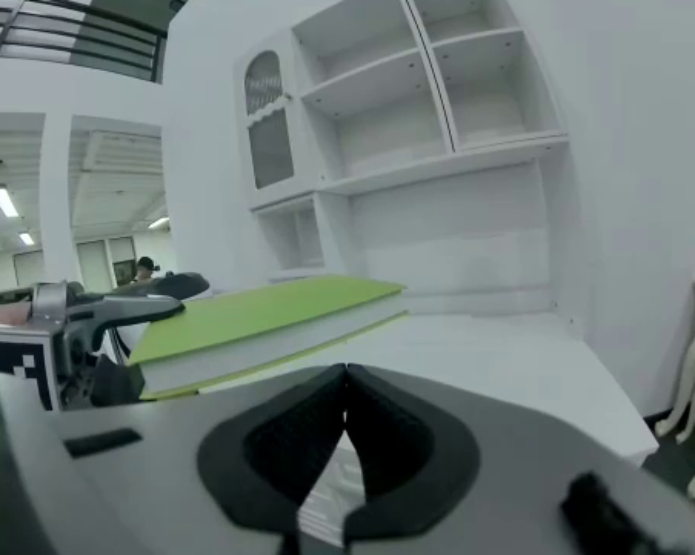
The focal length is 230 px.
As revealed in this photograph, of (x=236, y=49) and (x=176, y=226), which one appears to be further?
(x=176, y=226)

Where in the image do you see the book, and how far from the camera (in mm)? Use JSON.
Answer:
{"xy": [266, 317], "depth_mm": 191}

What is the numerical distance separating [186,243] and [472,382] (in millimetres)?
1900

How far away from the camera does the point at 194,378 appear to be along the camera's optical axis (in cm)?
13.4

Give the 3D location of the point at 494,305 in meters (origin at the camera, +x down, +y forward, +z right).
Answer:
(0.106, 0.733, 0.506)

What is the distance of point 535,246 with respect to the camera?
0.65 m

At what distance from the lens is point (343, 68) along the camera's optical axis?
0.73 m

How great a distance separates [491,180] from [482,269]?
30.5cm

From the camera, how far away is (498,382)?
0.44m

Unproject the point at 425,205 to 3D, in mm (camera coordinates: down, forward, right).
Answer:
(-253, 775, 278)

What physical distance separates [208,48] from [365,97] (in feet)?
4.93

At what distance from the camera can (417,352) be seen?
2.076 feet

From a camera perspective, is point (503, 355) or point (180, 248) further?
point (180, 248)

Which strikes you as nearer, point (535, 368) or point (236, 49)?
point (535, 368)

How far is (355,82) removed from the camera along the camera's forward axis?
56.5 centimetres

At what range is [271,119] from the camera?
2.180 feet

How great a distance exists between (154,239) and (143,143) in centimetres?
274.8

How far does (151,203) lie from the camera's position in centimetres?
340.0
